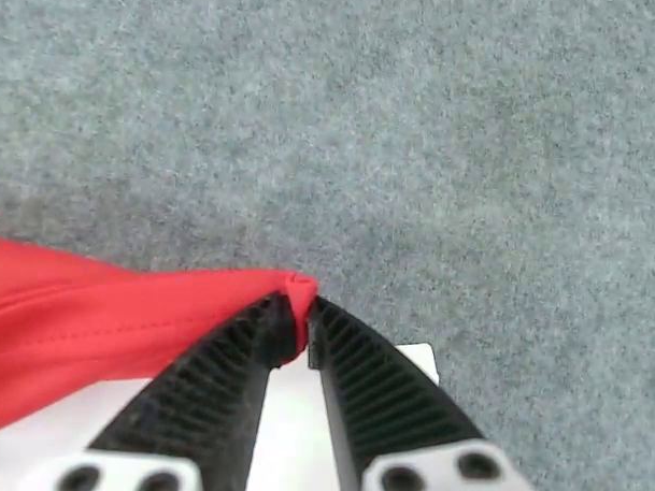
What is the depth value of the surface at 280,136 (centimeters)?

18.7 centimeters

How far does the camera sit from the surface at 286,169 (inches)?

7.3 inches

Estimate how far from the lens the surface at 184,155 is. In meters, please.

0.177 meters

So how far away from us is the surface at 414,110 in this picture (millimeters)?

203 millimeters

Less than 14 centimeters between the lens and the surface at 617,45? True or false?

False

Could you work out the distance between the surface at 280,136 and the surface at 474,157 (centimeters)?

8.4 centimeters

